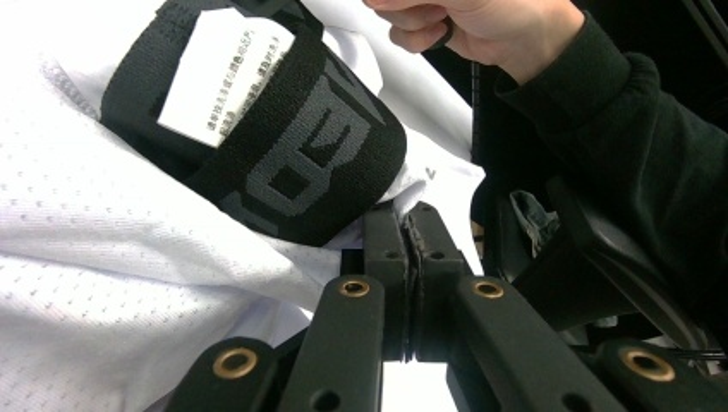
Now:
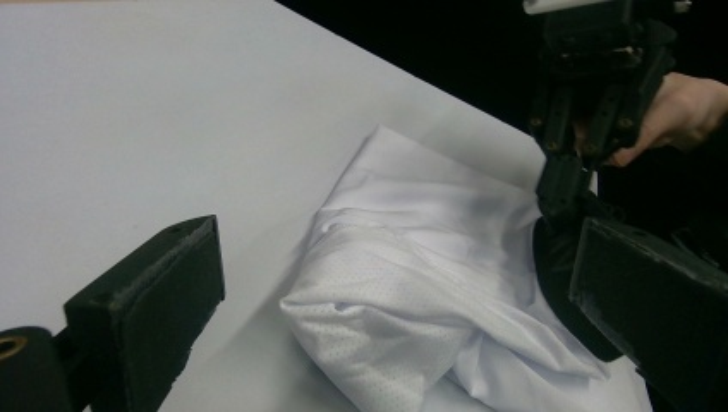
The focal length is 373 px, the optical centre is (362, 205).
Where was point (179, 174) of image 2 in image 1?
out of view
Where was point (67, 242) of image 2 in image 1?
out of view
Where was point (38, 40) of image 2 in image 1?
out of view
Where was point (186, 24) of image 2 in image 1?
out of view
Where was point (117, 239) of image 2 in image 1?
out of view
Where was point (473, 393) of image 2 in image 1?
out of view
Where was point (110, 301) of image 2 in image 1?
on the gripper
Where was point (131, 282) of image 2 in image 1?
on the gripper
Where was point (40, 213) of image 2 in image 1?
out of view
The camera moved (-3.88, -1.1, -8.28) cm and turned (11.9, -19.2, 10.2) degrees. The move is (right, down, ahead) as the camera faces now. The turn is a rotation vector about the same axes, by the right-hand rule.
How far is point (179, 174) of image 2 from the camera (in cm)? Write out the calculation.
Match in image 1: out of view, so can't triangulate
Depth ≈ 21.1 cm
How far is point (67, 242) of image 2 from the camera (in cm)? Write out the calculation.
Match in image 1: out of view, so can't triangulate
Depth ≈ 15.8 cm
